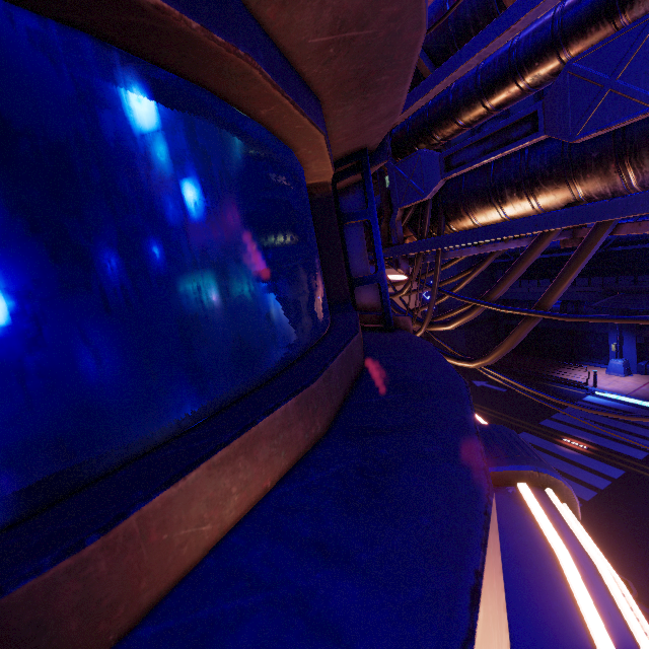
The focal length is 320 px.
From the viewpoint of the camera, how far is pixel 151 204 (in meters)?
0.88

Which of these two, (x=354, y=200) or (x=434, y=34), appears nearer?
(x=354, y=200)

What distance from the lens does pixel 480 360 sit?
609 centimetres

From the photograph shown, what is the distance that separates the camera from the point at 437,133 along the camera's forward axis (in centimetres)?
524

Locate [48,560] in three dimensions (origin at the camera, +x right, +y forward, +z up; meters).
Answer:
(-0.45, 0.53, -0.38)

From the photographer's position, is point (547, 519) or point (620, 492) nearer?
point (547, 519)

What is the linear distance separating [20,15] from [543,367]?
30.9 metres

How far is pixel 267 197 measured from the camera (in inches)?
53.9

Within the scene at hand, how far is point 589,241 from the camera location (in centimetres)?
408

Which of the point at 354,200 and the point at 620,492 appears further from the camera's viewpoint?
the point at 620,492

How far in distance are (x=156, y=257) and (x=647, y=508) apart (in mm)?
18370

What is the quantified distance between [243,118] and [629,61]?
3547 mm

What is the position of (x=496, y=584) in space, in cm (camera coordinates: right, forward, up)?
(48, 90, -72)

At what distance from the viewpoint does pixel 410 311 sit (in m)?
7.91

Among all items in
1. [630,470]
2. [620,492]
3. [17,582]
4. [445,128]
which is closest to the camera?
[17,582]

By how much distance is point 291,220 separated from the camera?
1.59m

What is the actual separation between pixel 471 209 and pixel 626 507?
48.3 feet

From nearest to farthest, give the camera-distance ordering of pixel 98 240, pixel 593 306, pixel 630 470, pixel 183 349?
1. pixel 98 240
2. pixel 183 349
3. pixel 630 470
4. pixel 593 306

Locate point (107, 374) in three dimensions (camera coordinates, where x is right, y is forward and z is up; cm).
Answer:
(-52, 77, -12)

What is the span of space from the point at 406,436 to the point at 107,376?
0.97m

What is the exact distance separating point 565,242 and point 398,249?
2.63m

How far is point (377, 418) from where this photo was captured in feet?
4.30

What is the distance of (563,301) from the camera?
83.4 ft
